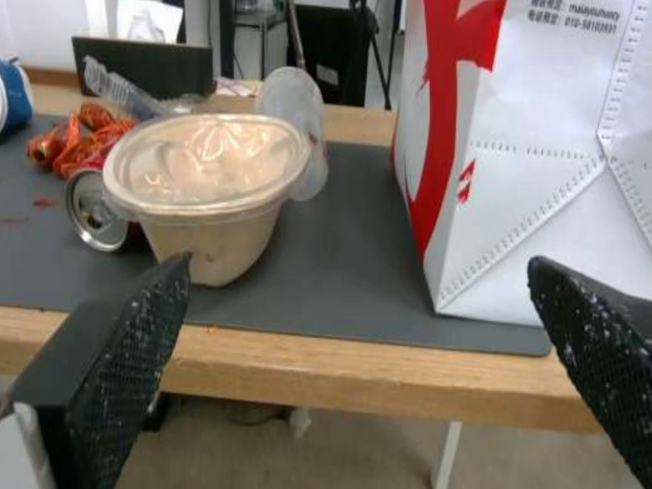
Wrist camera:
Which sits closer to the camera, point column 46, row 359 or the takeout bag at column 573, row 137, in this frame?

point column 46, row 359

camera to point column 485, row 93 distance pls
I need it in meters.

about 0.242 meters

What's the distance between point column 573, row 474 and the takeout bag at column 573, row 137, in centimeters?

about 134.7 centimeters

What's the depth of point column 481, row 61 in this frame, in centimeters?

about 23.9 centimeters

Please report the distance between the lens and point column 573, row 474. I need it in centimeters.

about 127.3 centimeters

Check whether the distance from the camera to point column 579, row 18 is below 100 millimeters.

no

